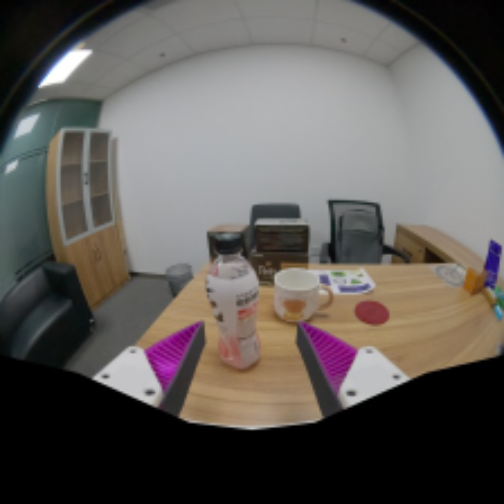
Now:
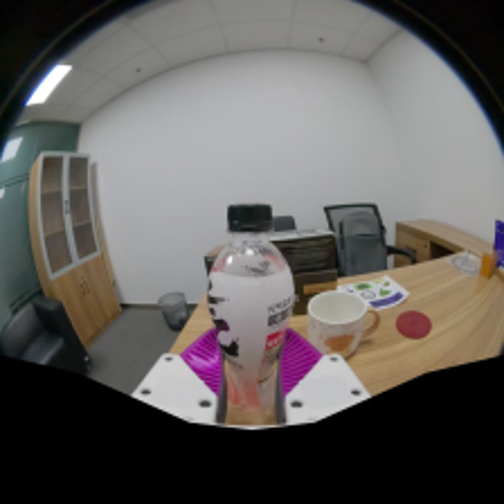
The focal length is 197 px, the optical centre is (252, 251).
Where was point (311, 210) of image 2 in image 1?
[318, 201]
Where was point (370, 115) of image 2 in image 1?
[386, 118]
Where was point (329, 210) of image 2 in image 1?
[333, 203]
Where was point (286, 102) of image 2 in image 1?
[305, 97]
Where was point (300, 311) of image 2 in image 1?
hidden
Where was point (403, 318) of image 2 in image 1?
[364, 305]
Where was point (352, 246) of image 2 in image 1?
[348, 240]
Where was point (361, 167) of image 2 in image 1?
[371, 166]
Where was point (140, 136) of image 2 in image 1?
[162, 116]
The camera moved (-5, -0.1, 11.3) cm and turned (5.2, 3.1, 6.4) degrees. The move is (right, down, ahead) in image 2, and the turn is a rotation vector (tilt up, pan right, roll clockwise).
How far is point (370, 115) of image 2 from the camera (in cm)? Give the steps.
Same point in image 1: (386, 118)
Lens distortion: too large to triangulate
Depth ≈ 123.7 cm
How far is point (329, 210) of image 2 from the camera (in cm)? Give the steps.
Same point in image 1: (333, 203)
Lens distortion: too large to triangulate
Depth ≈ 122.0 cm
